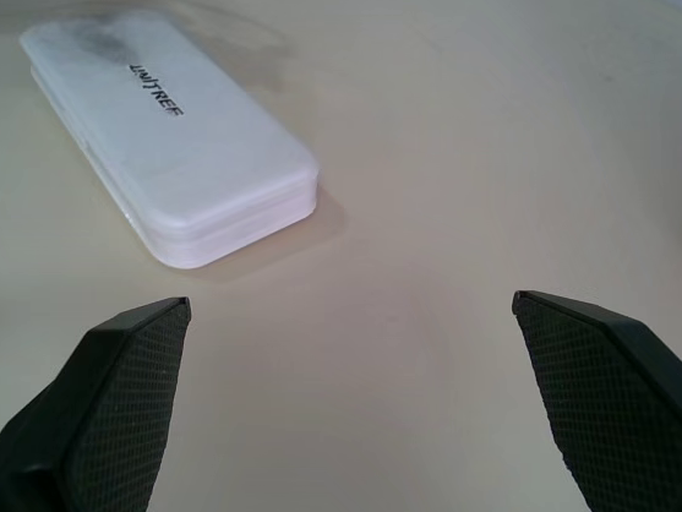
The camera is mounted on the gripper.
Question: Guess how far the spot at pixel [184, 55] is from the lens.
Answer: 0.238 m

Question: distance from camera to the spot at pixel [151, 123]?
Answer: 0.201 m

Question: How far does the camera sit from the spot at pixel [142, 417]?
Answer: 0.072 m

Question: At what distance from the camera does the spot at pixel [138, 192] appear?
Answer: 0.176 m

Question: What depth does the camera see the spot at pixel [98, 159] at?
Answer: 0.193 m

